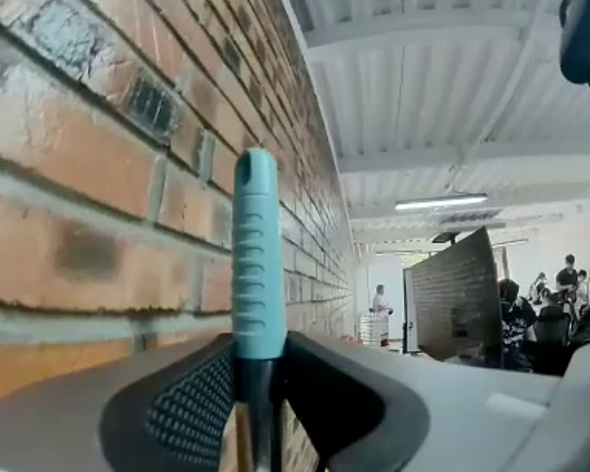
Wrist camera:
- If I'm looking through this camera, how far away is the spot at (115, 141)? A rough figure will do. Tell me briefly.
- The spot at (115, 141) sits about 11 centimetres away.
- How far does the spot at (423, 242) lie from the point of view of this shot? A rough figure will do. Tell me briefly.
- Depth: 552 centimetres.
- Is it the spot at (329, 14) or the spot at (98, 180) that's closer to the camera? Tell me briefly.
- The spot at (98, 180), by the look of it.
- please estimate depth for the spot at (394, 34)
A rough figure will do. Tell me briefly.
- I'd estimate 105 centimetres.
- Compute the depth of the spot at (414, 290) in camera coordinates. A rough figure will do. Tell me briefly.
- I'd estimate 213 centimetres.
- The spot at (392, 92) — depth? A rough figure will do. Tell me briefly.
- 168 centimetres or so.
